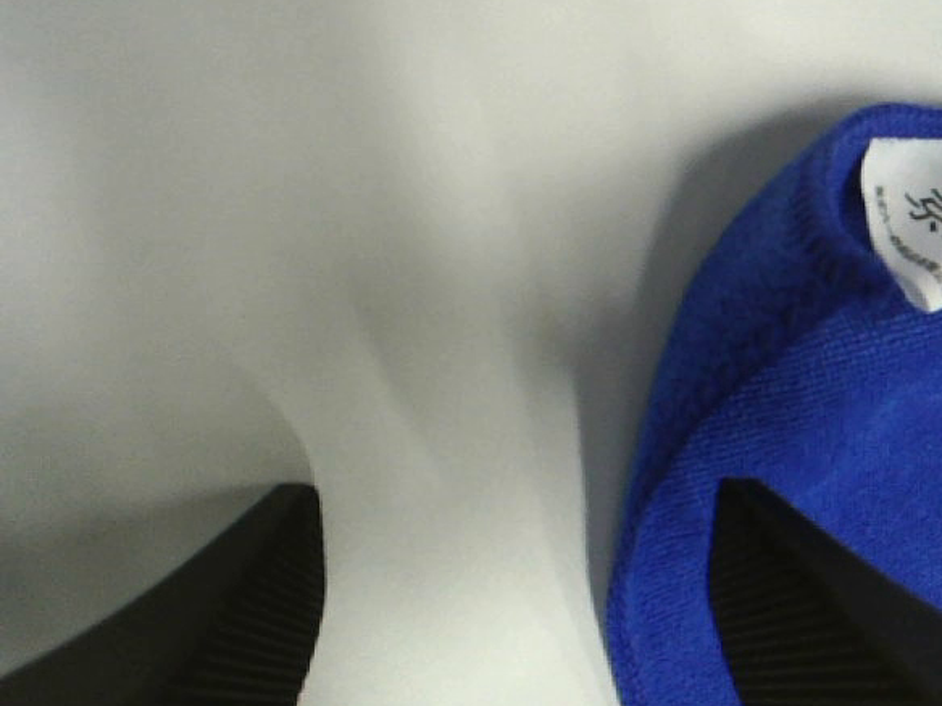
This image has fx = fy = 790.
Measure the sideways offset of the deep blue towel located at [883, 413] from the jaws. No need to be exact.
Answer: right 7 centimetres
How much does the wrist need to advance for the fingertips to be even with the deep blue towel? No need to be exact.
Answer: 3 centimetres
